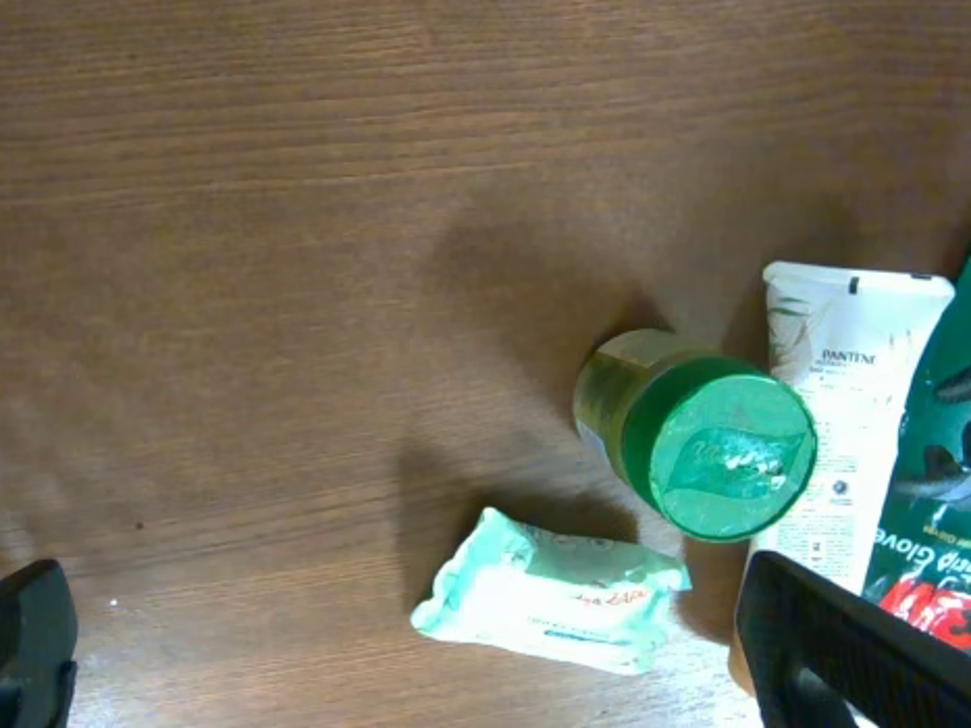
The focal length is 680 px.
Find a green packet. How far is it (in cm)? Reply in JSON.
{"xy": [556, 595], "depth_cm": 30.0}
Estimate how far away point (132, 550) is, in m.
0.317
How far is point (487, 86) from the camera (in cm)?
28.7
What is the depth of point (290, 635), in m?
0.335
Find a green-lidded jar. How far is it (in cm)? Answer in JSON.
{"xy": [697, 427], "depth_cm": 23.9}
